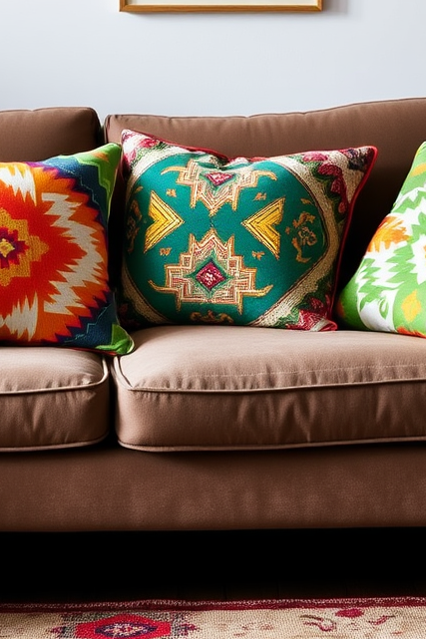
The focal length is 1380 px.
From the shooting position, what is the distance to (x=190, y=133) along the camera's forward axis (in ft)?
10.1

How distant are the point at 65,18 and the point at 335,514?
1.50 metres

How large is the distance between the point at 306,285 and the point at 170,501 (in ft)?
1.97

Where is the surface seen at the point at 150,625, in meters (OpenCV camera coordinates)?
(-0.11, 0.54, 2.46)

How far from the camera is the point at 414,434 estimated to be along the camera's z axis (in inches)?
97.0

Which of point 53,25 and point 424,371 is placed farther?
point 53,25

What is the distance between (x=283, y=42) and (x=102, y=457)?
1.35 meters

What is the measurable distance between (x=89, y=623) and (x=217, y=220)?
2.79 feet

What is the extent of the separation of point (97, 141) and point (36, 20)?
1.46 feet

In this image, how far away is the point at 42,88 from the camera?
11.1ft

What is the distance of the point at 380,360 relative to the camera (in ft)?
8.11

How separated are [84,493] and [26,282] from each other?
0.45 meters

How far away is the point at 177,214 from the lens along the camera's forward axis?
9.33 ft

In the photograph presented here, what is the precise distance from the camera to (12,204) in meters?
2.71

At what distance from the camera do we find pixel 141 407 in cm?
244

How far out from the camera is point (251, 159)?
298 centimetres

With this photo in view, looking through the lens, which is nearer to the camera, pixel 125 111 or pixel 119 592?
pixel 119 592

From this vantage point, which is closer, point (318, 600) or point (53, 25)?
point (318, 600)

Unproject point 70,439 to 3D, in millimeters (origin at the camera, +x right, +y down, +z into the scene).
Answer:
(-251, 210, 2447)

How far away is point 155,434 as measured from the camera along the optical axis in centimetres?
244

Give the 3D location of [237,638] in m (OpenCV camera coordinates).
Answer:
(0.04, 0.55, 2.40)
